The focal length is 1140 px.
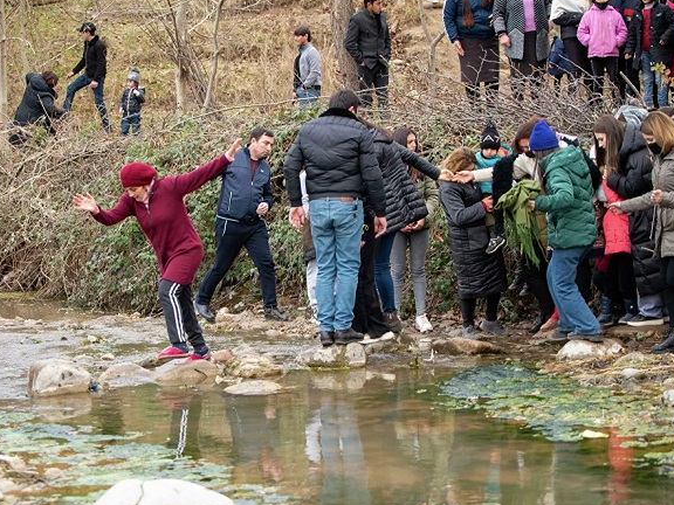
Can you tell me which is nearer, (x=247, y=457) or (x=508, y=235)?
(x=247, y=457)

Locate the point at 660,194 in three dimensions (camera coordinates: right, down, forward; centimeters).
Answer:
(262, -47, 946)

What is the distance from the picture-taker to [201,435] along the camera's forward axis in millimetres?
8207

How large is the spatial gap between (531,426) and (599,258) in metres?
3.55

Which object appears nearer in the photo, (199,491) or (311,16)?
(199,491)

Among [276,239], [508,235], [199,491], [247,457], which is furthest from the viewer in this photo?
[276,239]

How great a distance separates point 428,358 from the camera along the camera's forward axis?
35.3ft

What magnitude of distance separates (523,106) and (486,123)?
1.56 feet

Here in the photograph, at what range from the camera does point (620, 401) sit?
8.63m

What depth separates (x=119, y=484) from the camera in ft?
20.5

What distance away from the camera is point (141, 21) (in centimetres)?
2720

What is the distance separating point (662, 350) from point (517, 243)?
1.80 metres

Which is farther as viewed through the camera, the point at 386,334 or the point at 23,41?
the point at 23,41

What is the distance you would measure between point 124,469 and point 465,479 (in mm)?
2165

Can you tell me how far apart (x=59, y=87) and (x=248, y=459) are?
21480mm

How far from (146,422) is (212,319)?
506cm

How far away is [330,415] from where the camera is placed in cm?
865

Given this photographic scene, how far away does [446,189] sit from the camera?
456 inches

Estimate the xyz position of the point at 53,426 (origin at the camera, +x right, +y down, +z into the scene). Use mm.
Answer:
(-2160, 1324, 8556)

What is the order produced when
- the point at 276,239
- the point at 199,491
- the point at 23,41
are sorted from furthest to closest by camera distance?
the point at 23,41 > the point at 276,239 > the point at 199,491

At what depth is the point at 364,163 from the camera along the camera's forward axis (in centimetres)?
1047

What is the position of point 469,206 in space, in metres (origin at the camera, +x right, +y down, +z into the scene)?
(1.33, -0.46, 11.56)

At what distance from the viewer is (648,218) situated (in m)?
10.9
